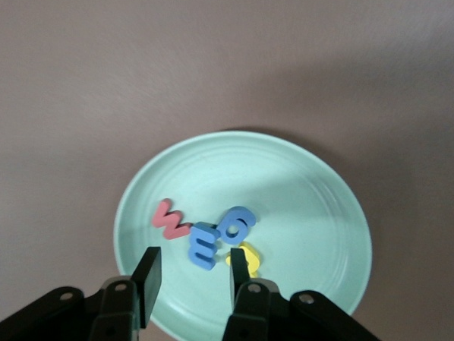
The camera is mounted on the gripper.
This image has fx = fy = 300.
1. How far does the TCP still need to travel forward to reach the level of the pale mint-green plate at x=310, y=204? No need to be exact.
0.07 meters
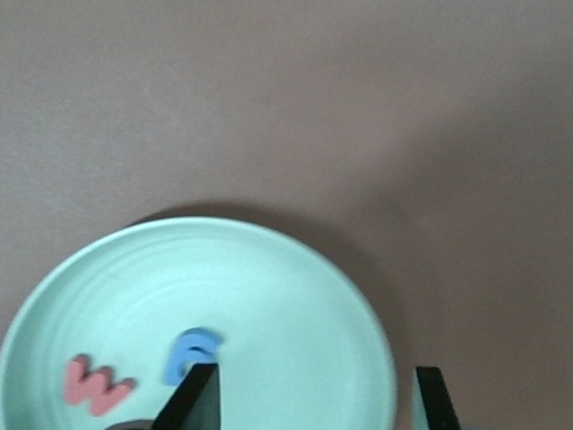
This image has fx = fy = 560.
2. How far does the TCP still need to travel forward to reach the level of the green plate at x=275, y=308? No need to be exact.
0.14 meters
